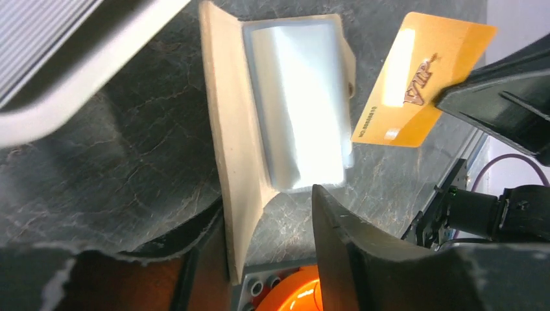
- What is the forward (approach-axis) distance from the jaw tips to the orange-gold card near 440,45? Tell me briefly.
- The orange-gold card near 440,45 is 60 mm ahead.
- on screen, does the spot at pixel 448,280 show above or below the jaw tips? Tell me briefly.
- The spot at pixel 448,280 appears below the jaw tips in the picture.
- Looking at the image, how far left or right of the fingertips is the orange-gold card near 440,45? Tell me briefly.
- For the orange-gold card near 440,45: 88 mm to the right.
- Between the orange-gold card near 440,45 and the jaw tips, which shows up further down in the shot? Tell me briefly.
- In the shot, the jaw tips appear further down.
